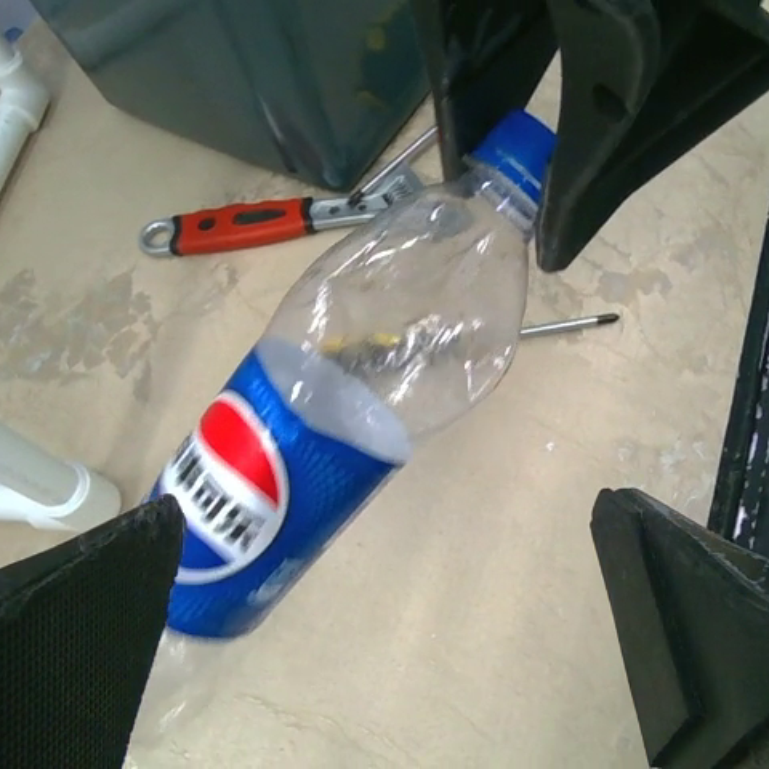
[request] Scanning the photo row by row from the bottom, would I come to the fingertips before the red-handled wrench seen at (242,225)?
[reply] yes
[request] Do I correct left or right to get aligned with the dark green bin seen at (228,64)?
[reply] left
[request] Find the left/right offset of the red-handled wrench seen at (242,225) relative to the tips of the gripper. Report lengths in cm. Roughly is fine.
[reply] 13 cm to the left
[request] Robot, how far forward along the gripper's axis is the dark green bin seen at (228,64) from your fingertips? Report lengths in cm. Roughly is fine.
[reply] 35 cm
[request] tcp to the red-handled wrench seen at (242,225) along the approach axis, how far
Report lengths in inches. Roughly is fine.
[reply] 14 in
